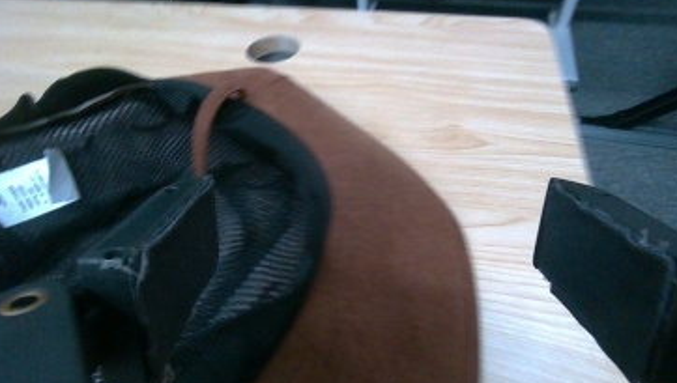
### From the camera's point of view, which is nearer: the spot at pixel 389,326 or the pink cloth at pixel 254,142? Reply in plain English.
I don't see the pink cloth anywhere in the frame.

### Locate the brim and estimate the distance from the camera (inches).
361,170, 10.0 inches

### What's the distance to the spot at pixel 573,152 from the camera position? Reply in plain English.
The estimated depth of the spot at pixel 573,152 from the camera is 10.5 inches.

